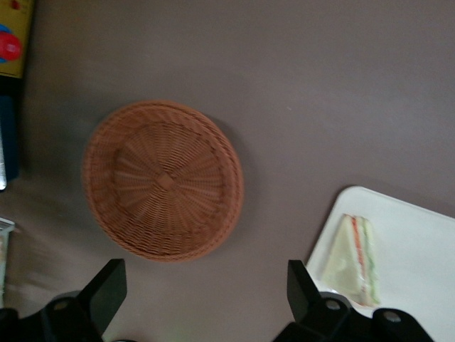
What is the true length of the sandwich, not its size in pixels? Reply in plain English.
Best guess, 13.8 cm.
